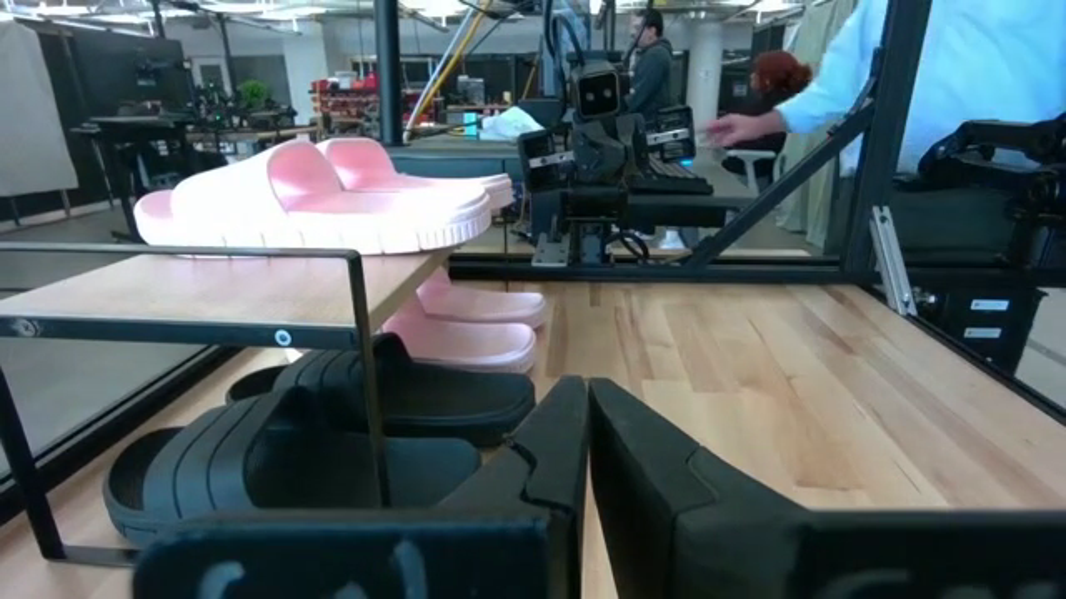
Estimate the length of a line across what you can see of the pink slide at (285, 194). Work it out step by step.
True size ≈ 21.3 cm
Edges: (174, 190), (489, 204)
Size in the image = √((489 − 174)² + (204 − 190)²) = 315 px
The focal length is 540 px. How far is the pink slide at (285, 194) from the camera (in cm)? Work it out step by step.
Distance = focal length × true size / size in the image = 540 × 21.3 / 315 = 36.5 cm
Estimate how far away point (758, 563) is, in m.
0.041
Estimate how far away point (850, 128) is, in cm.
68.0
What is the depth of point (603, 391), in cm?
9.6
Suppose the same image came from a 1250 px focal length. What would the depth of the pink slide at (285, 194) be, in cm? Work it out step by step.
Distance = focal length × true size / size in the image = 1250 × 21.3 / 315 = 84.5 cm
